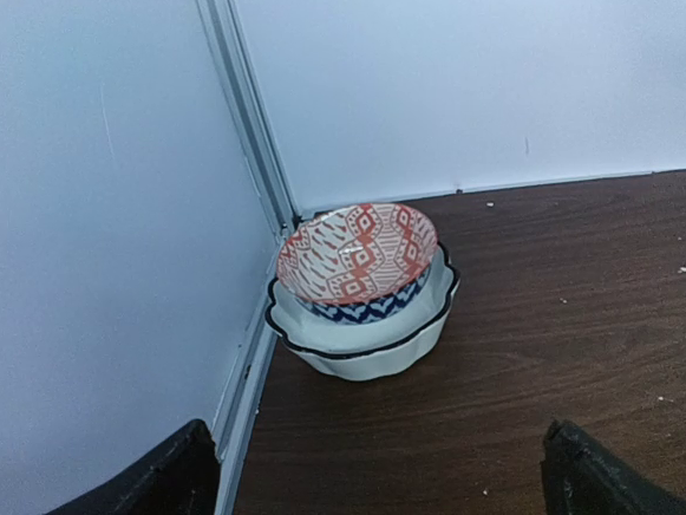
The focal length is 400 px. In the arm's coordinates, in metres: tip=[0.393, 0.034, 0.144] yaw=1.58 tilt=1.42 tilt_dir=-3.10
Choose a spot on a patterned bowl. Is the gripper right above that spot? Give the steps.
Patterned bowl: pixel (354, 263)
Where the gripper would land: below the image
Offset right in the image ~ -0.040 m
Offset up in the image ~ 0.219 m
Image right, in the arm's axes = (cos(yaw), sin(yaw)) = (cos(1.58), sin(1.58)) = (-0.009, 1.000)
Image up, in the arm's axes = (-sin(yaw), cos(yaw)) = (-1.000, -0.009)
Move = offset right * image right + offset up * image up = -0.040 * (-0.009, 1.000) + 0.219 * (-1.000, -0.009) = (-0.219, -0.042) m
Target = tip + move = (0.393, 0.034) + (-0.219, -0.042) = (0.174, -0.008) m
Distance to move = sqrt((-0.219)**2 + (-0.042)**2) = 0.223 m
Lined up (within 0.02 m)? 0.223 >= 0.02, so no
